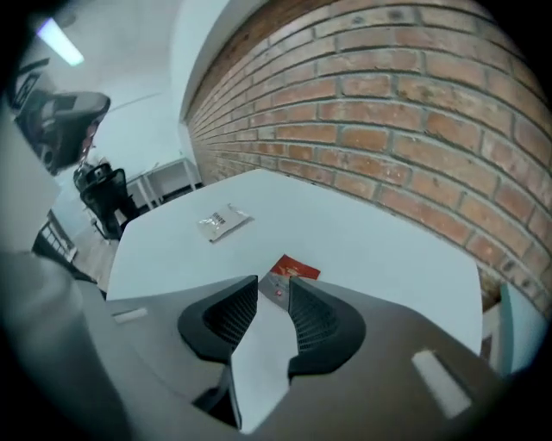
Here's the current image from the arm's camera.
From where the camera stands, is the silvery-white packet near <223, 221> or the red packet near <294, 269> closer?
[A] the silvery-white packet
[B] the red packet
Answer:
[B] the red packet
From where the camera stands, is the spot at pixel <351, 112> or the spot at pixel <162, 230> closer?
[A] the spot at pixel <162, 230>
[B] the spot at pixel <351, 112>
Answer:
[B] the spot at pixel <351, 112>
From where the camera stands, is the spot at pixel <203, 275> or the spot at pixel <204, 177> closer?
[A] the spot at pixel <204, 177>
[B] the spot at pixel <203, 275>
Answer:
[B] the spot at pixel <203, 275>
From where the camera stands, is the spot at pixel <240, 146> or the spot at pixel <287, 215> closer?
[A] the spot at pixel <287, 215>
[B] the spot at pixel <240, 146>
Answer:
[A] the spot at pixel <287, 215>
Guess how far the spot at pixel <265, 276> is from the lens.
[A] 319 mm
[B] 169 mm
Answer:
[B] 169 mm
